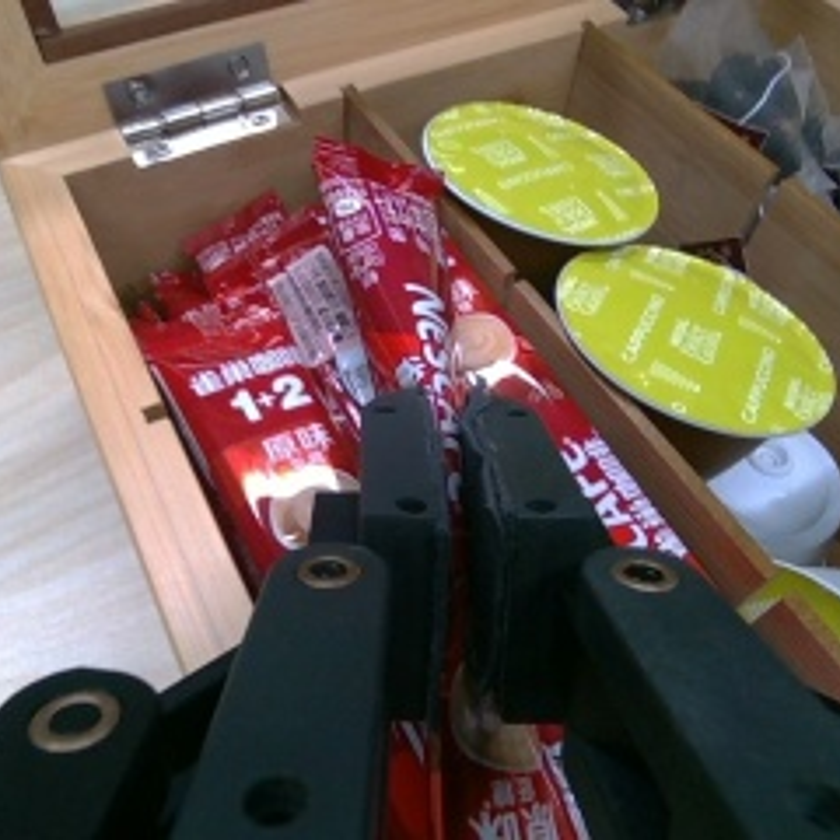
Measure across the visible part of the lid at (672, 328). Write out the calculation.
True size ≈ 5.2 cm
Edges: (562, 273), (828, 406)
Apparent size = √((828 − 562)² + (406 − 273)²) = 297 px
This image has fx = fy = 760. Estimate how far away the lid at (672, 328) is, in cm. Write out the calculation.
Depth = focal length × true size ÷ apparent size = 760 × 5.2 ÷ 297 = 13.3 cm
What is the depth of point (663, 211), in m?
0.193
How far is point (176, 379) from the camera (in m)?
0.129
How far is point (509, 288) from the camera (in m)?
0.143
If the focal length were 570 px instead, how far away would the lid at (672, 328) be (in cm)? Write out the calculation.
Depth = focal length × true size ÷ apparent size = 570 × 5.2 ÷ 297 = 10.0 cm
